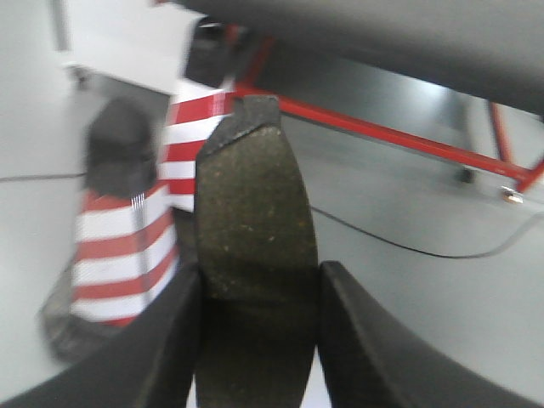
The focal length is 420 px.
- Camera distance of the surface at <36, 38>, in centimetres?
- Approximately 191.6 cm.
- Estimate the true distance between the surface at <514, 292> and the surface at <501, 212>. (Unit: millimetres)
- Best guess: 374 mm.
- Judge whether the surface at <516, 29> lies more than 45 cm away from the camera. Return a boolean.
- true
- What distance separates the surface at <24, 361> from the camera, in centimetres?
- It's roughly 100.4 cm from the lens.
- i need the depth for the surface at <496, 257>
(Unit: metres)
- It's about 1.524 m away.
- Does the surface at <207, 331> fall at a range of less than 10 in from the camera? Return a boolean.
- true
